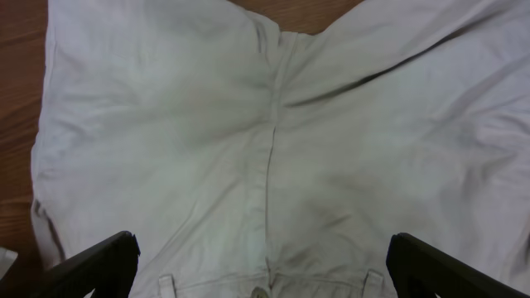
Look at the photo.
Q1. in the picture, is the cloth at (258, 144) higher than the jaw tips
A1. Yes.

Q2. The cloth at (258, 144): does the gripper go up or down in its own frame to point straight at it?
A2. Move down.

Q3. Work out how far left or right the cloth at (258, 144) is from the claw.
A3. Close to 0.2 in to the left.

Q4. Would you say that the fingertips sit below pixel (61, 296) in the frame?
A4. No.

